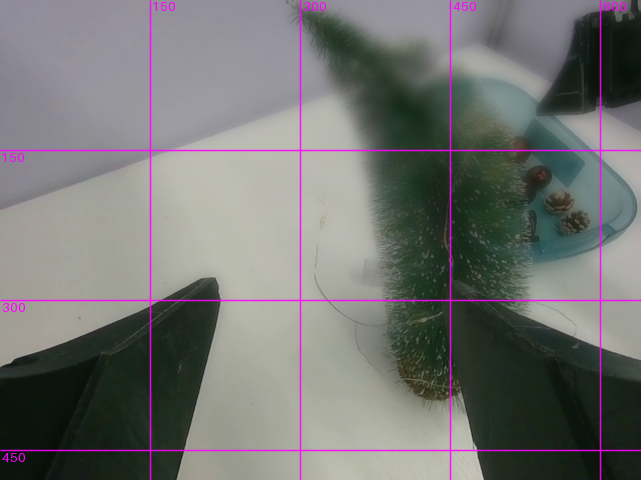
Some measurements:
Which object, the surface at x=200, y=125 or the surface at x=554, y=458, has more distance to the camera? the surface at x=200, y=125
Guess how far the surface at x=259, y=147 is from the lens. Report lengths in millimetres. 703 mm
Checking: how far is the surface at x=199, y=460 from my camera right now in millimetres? 394 mm
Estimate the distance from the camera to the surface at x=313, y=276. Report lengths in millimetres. 531 mm
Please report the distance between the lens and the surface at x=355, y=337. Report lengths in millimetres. 474 mm
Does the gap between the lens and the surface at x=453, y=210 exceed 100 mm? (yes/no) yes
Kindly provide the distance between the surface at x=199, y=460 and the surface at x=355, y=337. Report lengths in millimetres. 211 mm
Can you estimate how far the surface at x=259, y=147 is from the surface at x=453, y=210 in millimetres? 547 mm
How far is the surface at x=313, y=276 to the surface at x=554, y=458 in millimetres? 459 mm
